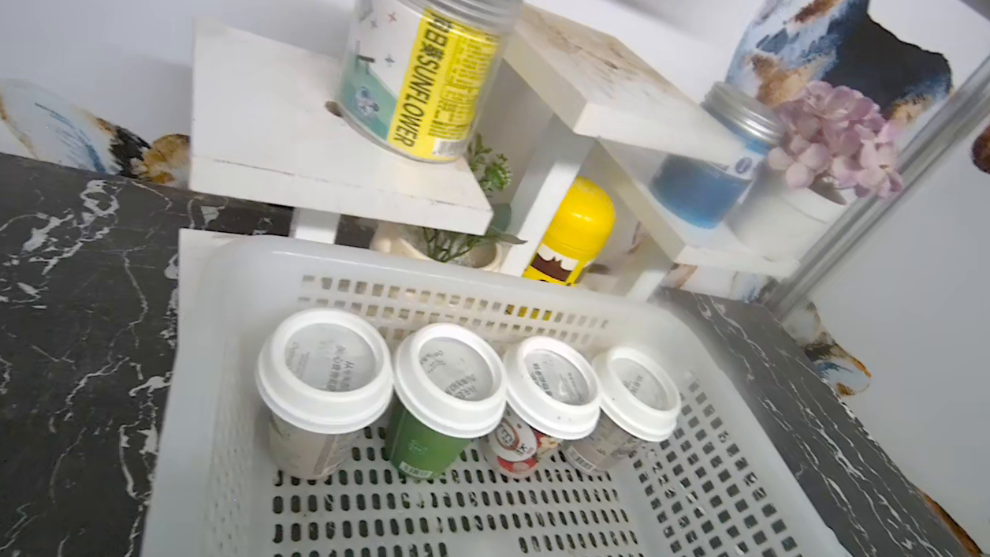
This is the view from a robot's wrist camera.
Q1. If a sheet were pulled sideways across the picture so it covered the yellow bottle at pixel (580, 228) before the yogurt cup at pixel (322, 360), which side would it come from, right or left?
(A) left
(B) right
A1. (B)

Q2. If a photographer sorted just the yellow bottle at pixel (580, 228) and the yogurt cup into near and far layers, would the yogurt cup go in the foreground or the background?
(A) the foreground
(B) the background
A2. (A)

Q3. For an observer way out past the yogurt cup and the yellow bottle at pixel (580, 228), facing the camera, which would be the foreground object, the yellow bottle at pixel (580, 228) or the yogurt cup?
(A) the yogurt cup
(B) the yellow bottle
A3. (B)

Q4. If this image were a map with north pointing up, which of the yellow bottle at pixel (580, 228) or the yogurt cup would lie further north?
(A) the yellow bottle
(B) the yogurt cup
A4. (A)

Q5. Horizontally in the camera view, the space between the yellow bottle at pixel (580, 228) and the yogurt cup lies on which side of the yellow bottle at pixel (580, 228), right or left?
(A) left
(B) right
A5. (A)

